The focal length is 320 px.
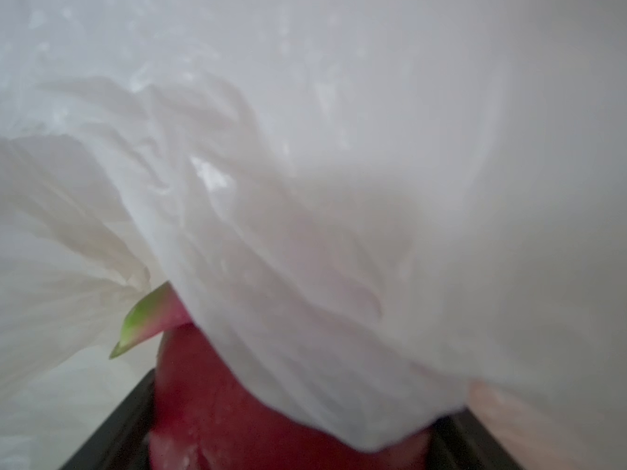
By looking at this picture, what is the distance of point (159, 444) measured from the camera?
0.072m

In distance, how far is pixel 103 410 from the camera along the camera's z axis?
0.485 feet

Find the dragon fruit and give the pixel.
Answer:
(236, 426)

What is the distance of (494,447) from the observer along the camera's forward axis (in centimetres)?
7.1

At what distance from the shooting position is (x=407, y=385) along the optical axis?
3.31 inches

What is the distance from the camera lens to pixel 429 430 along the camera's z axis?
8.3cm

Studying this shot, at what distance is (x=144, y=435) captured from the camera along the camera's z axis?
0.254 feet

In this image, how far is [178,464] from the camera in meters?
0.067
